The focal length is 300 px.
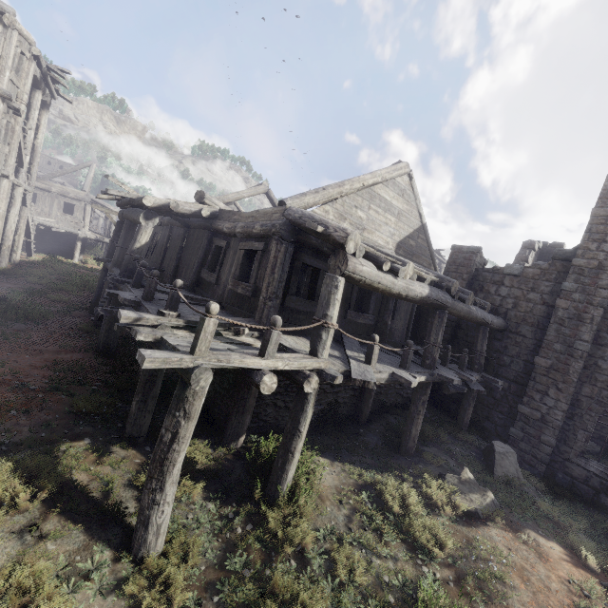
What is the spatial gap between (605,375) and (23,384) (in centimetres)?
1715

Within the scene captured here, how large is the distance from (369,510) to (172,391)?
19.4 ft

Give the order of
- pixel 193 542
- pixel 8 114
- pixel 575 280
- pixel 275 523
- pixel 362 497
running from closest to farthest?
1. pixel 193 542
2. pixel 275 523
3. pixel 362 497
4. pixel 575 280
5. pixel 8 114

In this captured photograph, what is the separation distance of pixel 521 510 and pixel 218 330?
27.1ft

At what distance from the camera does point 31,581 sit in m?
3.50

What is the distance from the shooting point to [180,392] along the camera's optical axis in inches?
171

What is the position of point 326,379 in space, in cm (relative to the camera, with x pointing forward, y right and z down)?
(564, 41, 140)

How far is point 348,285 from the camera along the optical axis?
9.40m

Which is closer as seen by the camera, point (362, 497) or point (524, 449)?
point (362, 497)

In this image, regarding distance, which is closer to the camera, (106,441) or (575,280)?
(106,441)

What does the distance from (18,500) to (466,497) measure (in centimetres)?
850

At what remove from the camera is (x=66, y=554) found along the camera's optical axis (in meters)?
4.00

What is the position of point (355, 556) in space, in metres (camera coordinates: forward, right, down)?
(5.16, 0.88, 4.28)

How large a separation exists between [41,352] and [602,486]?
18.1m

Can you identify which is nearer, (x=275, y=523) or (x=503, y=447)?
(x=275, y=523)

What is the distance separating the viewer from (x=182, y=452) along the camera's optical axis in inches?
172

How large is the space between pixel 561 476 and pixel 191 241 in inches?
645

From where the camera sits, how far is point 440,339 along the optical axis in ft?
28.9

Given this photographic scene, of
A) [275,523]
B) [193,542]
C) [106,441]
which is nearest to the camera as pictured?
[193,542]

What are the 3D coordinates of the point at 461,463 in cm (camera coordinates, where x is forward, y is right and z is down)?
(903, 467, 473)

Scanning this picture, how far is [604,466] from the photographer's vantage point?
1041 centimetres

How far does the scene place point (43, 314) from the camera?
11.2 m

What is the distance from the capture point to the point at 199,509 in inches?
213
